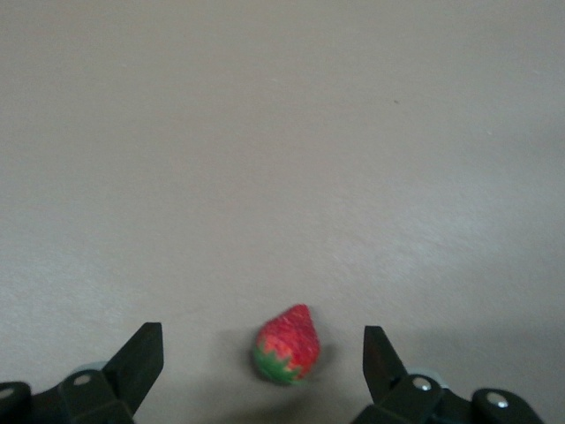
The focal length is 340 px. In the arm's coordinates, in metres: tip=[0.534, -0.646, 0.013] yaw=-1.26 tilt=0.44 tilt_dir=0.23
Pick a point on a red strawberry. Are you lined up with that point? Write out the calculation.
Red strawberry: pixel (287, 344)
Going straight down, the gripper lands at: (263, 345)
Error right in the picture ≈ 0.011 m
Error up in the picture ≈ 0.001 m
Picture right, in the arm's axes = (cos(yaw), sin(yaw)) = (cos(-1.26), sin(-1.26)) = (0.306, -0.952)
Picture up, in the arm's axes = (-sin(yaw), cos(yaw)) = (0.952, 0.306)
Move = error right × picture right + error up × picture up = 0.011 × (0.306, -0.952) + 0.001 × (0.952, 0.306) = (0.004, -0.010) m
Goal = tip + move = (0.534, -0.646) + (0.004, -0.010) = (0.538, -0.656) m
Length of the move = √(0.004² + (-0.010)²) = 0.011 m
Lined up (within 0.02 m)? 0.011 < 0.02, so yes
